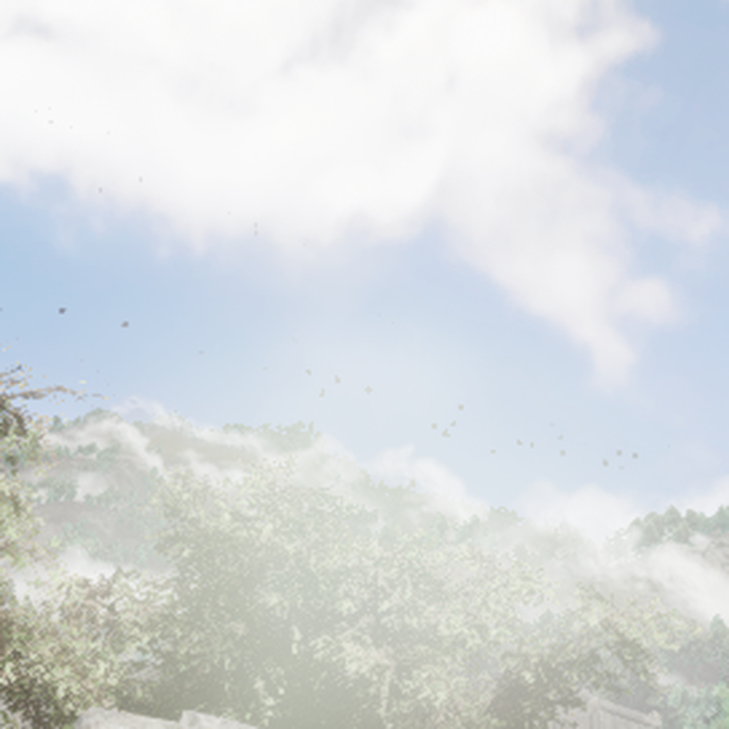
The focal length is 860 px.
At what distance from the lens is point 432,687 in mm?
9775

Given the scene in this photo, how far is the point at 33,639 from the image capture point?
260 inches

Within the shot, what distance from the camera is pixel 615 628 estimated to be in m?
12.6

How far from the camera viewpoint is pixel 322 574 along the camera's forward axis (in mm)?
11006

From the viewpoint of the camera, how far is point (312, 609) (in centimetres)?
1140

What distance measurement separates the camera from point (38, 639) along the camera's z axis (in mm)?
6978

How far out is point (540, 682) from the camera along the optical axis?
40.1 feet

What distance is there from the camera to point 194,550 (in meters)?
13.1
